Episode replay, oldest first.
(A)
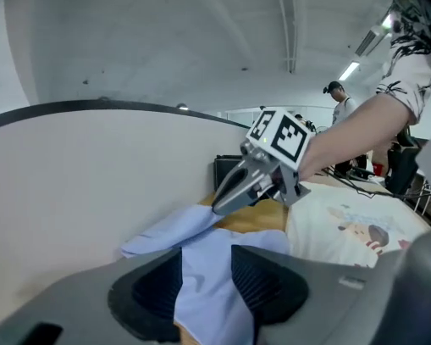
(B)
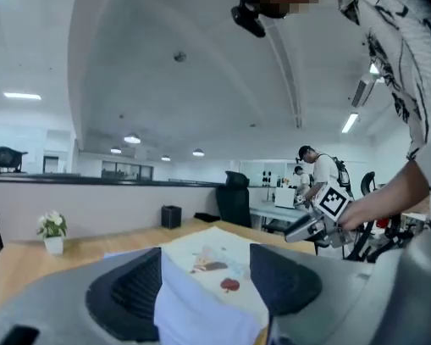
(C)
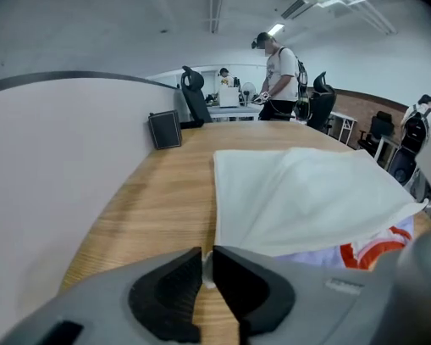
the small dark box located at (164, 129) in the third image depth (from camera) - 39.0 cm
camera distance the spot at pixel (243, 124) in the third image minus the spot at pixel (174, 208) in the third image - 51.1 cm
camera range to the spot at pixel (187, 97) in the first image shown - 493.2 cm
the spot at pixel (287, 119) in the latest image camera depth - 135.0 cm
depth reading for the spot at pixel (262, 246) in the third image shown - 12.9 cm
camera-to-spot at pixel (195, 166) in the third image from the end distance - 33.1 cm
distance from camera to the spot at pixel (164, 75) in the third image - 431.8 cm
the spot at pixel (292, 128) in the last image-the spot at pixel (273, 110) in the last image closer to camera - the spot at pixel (292, 128) in the last image
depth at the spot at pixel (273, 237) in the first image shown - 18.5 cm
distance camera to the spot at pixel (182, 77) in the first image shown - 393.2 cm
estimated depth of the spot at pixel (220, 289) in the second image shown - 26.3 cm
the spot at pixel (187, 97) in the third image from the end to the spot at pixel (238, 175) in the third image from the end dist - 576.2 cm
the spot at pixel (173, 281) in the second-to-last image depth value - 27.1 cm
